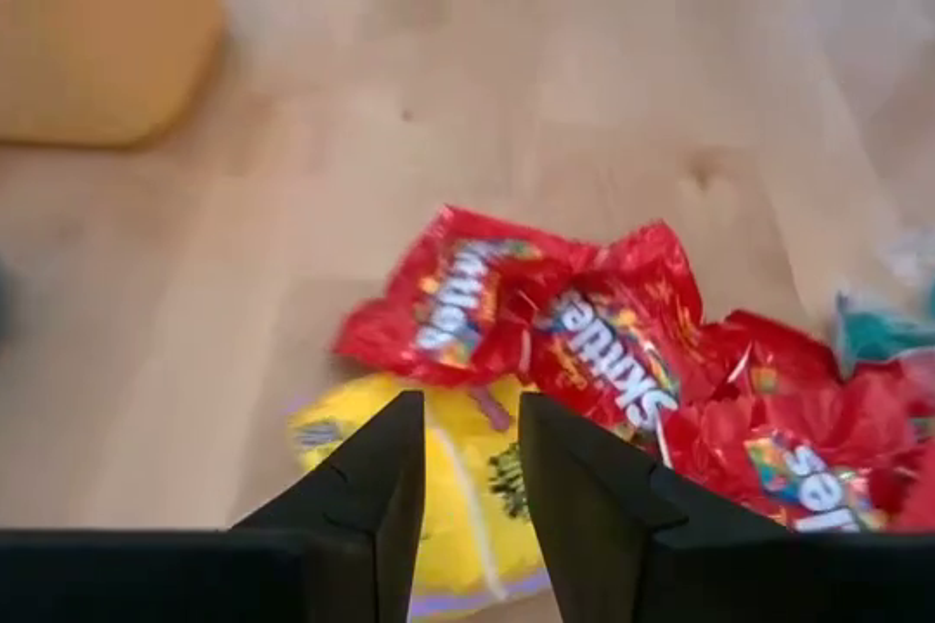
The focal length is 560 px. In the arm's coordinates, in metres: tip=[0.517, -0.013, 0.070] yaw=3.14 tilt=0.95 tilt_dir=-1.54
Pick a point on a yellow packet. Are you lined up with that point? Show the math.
Yellow packet: pixel (461, 494)
Where the gripper would land if it went straight down: (475, 502)
Gap right in the image ≈ -0.004 m
Gap up in the image ≈ 0.003 m
Image right, in the arm's axes = (cos(yaw), sin(yaw)) = (cos(3.14), sin(3.14)) = (-1.000, 0.002)
Image up, in the arm's axes = (-sin(yaw), cos(yaw)) = (-0.002, -1.000)
Move = gap right × image right + gap up × image up = -0.004 × (-1.000, 0.002) + 0.003 × (-0.002, -1.000) = (0.004, -0.003) m
New position = tip + move = (0.517, -0.013) + (0.004, -0.003) = (0.521, -0.016) m
Distance to move = √(0.004² + (-0.003)²) = 0.005 m
Lined up (within 0.02 m)? 0.005 < 0.02, so yes
